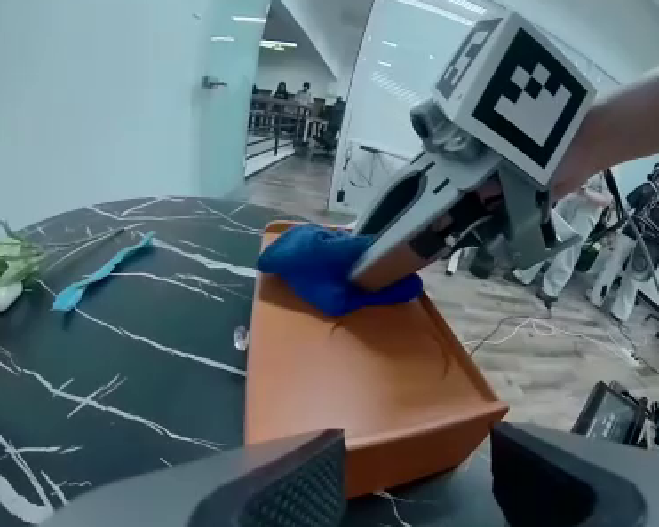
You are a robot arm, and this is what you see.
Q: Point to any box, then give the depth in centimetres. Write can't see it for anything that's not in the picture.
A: column 347, row 375, 12.4 cm
